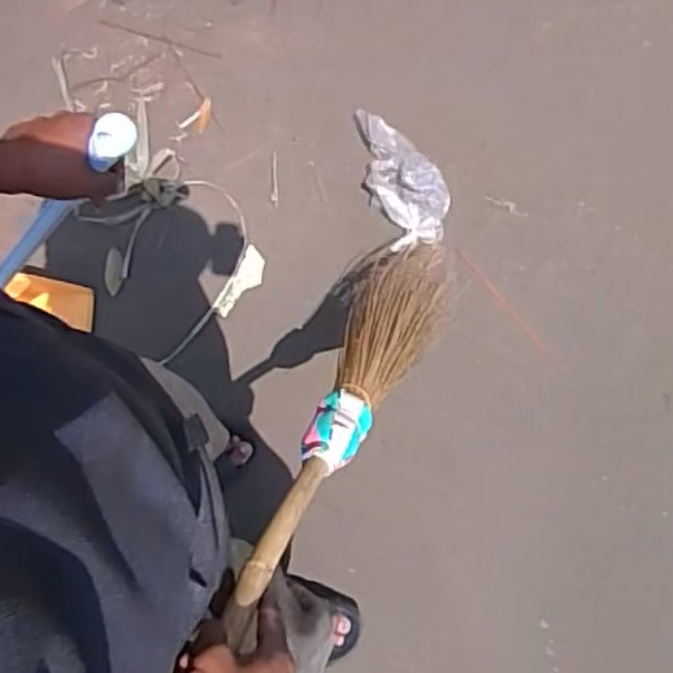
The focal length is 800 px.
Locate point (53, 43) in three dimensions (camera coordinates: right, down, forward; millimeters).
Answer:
(-593, -615, 1636)

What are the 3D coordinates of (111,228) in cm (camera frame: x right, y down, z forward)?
(-44.4, -21.4, 155.2)

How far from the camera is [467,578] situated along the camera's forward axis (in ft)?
4.79

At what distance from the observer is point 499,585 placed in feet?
4.75

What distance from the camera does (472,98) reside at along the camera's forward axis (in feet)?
5.23

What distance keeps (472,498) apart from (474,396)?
0.611 ft

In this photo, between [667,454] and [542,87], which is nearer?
[667,454]

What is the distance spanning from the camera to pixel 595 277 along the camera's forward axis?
1527 mm

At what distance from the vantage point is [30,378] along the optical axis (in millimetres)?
351

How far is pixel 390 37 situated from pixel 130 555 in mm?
1418

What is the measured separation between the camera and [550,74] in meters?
1.60

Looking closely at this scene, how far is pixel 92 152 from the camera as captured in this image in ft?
2.27

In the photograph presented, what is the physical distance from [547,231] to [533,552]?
1.979 ft

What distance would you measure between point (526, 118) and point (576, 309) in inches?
15.72

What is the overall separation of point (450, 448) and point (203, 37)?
0.98m

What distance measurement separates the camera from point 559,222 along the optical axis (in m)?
1.55

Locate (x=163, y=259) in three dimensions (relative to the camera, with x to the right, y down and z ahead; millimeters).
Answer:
(-339, -152, 1542)

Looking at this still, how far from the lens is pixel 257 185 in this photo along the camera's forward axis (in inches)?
60.86

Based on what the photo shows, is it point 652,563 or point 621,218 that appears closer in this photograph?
point 652,563

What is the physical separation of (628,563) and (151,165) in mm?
1151

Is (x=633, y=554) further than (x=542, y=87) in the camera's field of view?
No
